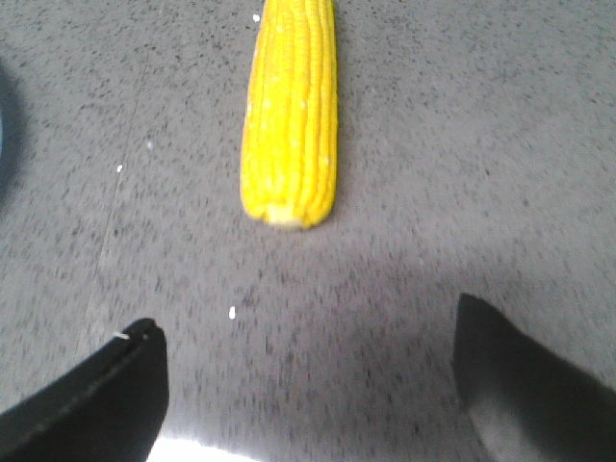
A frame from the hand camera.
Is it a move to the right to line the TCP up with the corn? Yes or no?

No.

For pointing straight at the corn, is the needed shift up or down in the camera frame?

Up.

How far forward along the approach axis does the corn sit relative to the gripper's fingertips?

Roughly 0.138 metres.

